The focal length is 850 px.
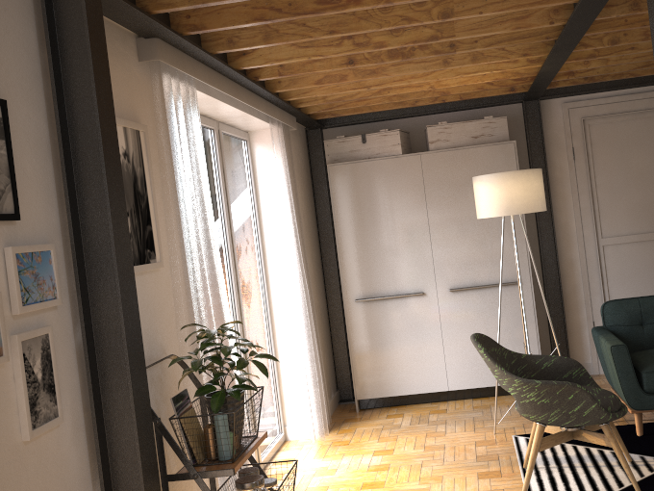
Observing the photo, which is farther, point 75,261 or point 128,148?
point 128,148

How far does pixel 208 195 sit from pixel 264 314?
2.18 m

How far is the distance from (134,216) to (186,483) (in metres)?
1.12

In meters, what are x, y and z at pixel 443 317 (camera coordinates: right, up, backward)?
(0.93, -0.57, -6.72)

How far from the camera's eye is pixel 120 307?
2.64m

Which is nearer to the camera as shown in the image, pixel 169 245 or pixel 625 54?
pixel 169 245

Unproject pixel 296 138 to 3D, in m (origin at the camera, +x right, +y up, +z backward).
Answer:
(-0.24, 0.86, -6.85)

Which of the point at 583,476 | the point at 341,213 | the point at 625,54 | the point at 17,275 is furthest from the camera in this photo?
the point at 341,213

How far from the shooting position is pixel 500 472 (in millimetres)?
4828

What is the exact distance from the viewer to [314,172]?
7332 millimetres

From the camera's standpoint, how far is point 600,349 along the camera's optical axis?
5.57 meters

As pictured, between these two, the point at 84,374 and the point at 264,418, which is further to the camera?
the point at 264,418

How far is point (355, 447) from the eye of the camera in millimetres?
5803

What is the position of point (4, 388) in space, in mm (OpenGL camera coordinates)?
(-835, -370, -2272)

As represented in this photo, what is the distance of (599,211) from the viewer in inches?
277

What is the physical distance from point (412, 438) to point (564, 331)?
1.96 metres

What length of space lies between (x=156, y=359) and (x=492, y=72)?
3.20 meters

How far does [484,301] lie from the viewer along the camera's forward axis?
6.66 metres

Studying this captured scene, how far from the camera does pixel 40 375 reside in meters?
2.43

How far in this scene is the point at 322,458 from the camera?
5626 mm

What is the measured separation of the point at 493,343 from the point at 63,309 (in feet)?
8.99

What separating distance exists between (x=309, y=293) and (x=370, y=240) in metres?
0.82

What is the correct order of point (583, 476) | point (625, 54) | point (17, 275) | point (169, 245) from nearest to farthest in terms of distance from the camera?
point (17, 275)
point (169, 245)
point (583, 476)
point (625, 54)
